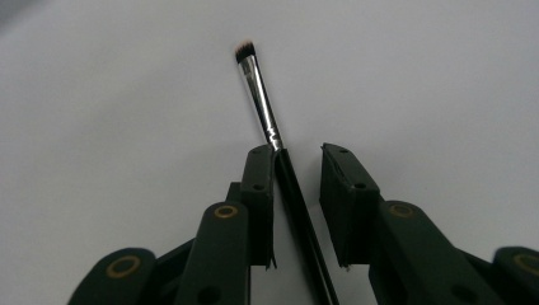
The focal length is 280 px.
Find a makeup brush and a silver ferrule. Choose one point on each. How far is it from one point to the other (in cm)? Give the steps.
Makeup brush: pixel (304, 234), depth ~ 10.7 cm
Silver ferrule: pixel (249, 69), depth ~ 11.9 cm
Difference in the image plane ~ 7.1 cm
Depth difference = 11.9 - 10.7 = 1.2 cm
Total distance = sqrt(difference in the image plane**2 + depth difference**2) = sqrt(7.1**2 + 1.2**2) = 7.2 cm
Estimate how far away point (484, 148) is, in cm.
11.3
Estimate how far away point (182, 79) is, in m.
0.119
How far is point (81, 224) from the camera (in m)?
0.111
